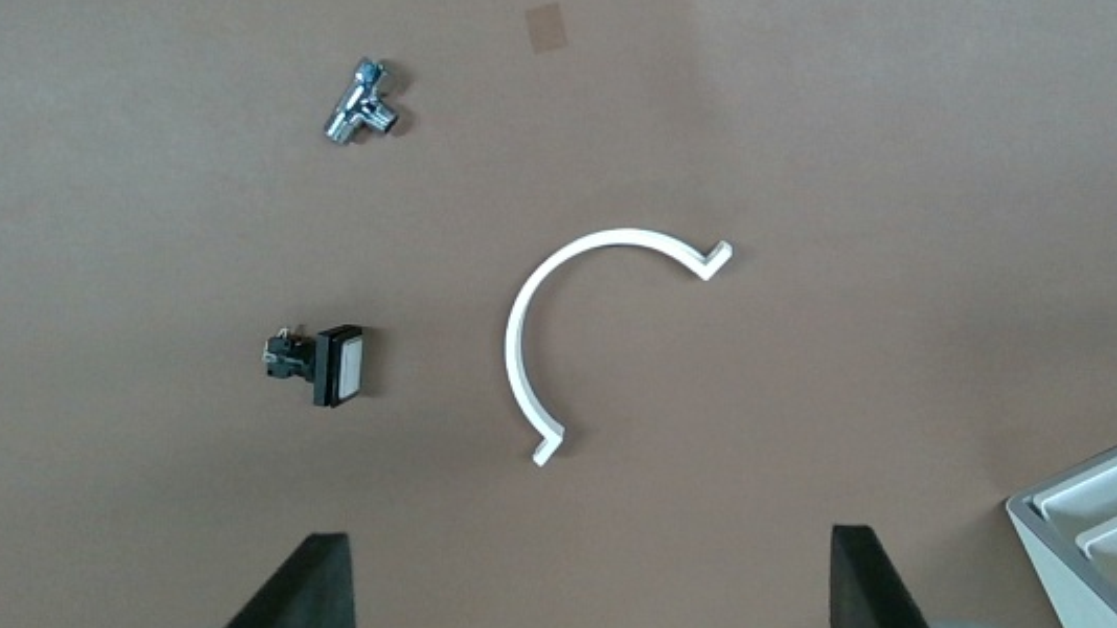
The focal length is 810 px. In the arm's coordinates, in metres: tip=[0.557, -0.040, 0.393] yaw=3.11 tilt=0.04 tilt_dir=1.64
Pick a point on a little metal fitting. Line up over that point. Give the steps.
Little metal fitting: pixel (362, 99)
Spot straight below the gripper: (630, 257)
Error right in the picture ≈ -0.173 m
Error up in the picture ≈ 0.111 m
Picture right, in the arm's axes = (cos(yaw), sin(yaw)) = (cos(3.11), sin(3.11)) = (-1.000, 0.032)
Picture up, in the arm's axes = (-sin(yaw), cos(yaw)) = (-0.032, -1.000)
Move = error right * picture right + error up * picture up = -0.173 * (-1.000, 0.032) + 0.111 * (-0.032, -1.000) = (0.169, -0.117) m
Target = tip + move = (0.557, -0.040) + (0.169, -0.117) = (0.726, -0.157) m
Length of the move = sqrt(0.169^2 + (-0.117)^2) = 0.206 m
Lined up before moving (within 0.02 m)? 0.206 >= 0.02, so no
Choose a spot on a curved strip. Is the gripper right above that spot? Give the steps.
Curved strip: pixel (609, 239)
Spot straight below the gripper: (630, 257)
Error right in the picture ≈ -0.012 m
Error up in the picture ≈ 0.014 m
Picture right, in the arm's axes = (cos(yaw), sin(yaw)) = (cos(3.11), sin(3.11)) = (-1.000, 0.032)
Picture up, in the arm's axes = (-sin(yaw), cos(yaw)) = (-0.032, -1.000)
Move = error right * picture right + error up * picture up = -0.012 * (-1.000, 0.032) + 0.014 * (-0.032, -1.000) = (0.012, -0.014) m
Target = tip + move = (0.557, -0.040) + (0.012, -0.014) = (0.569, -0.054) m
Length of the move = sqrt(0.012^2 + (-0.014)^2) = 0.018 m
Lined up (within 0.02 m)? 0.018 < 0.02, so yes
